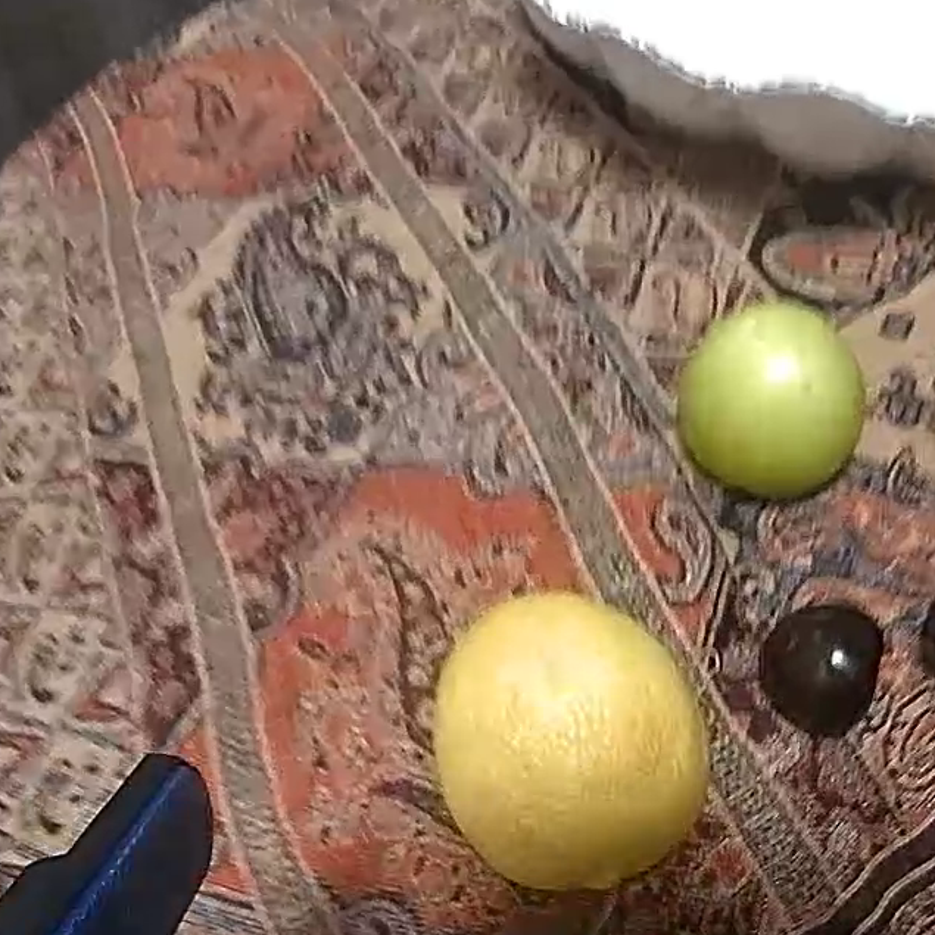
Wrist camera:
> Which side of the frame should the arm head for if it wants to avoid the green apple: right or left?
left
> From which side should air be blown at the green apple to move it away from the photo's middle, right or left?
left
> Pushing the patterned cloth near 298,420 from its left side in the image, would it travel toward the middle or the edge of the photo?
the middle
